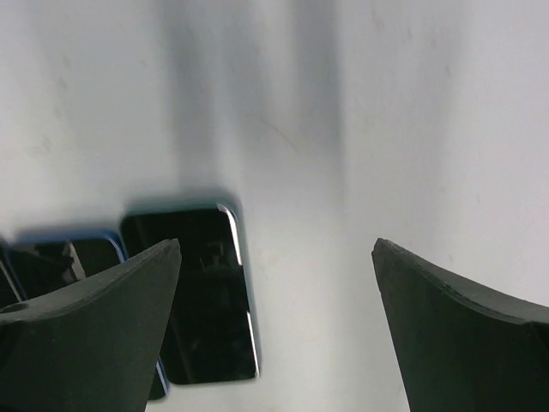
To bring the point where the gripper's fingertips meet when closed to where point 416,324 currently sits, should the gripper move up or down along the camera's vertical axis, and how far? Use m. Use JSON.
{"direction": "down", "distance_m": 0.019}

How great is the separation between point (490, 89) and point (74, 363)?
0.730ft

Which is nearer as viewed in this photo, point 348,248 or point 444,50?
point 444,50

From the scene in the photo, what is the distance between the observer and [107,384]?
88 millimetres

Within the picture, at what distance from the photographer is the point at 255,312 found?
0.769ft

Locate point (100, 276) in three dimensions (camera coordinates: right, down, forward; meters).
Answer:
(-0.053, 0.021, 0.100)

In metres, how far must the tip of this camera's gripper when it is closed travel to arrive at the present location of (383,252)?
0.046

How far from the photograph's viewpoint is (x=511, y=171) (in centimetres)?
20.3

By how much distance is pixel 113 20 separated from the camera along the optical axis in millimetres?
167

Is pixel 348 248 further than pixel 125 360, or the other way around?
pixel 348 248

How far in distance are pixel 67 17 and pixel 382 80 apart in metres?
0.165

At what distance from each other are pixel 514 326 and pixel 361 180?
0.146 m

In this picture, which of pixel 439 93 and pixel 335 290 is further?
pixel 335 290

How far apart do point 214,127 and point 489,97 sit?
0.510 feet

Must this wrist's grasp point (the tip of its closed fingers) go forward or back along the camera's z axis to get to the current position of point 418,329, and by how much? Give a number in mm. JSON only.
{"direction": "back", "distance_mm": 46}

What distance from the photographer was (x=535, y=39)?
17.7 centimetres

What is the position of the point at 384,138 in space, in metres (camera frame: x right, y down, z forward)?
(0.061, -0.040, 0.193)

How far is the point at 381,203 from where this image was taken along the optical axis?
8.20 inches

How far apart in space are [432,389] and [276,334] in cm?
16.1

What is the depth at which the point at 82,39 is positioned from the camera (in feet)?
0.556

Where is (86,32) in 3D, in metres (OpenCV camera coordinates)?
(-0.098, -0.089, 0.168)

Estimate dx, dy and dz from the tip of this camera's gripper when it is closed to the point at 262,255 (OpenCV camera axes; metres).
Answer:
(-0.009, 0.014, 0.069)

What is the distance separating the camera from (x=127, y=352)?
0.098m

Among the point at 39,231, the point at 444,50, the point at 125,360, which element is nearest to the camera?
the point at 125,360

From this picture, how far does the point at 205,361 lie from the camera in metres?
0.244

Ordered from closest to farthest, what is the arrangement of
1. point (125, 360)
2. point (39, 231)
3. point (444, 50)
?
point (125, 360)
point (444, 50)
point (39, 231)

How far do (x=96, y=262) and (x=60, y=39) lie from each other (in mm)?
126
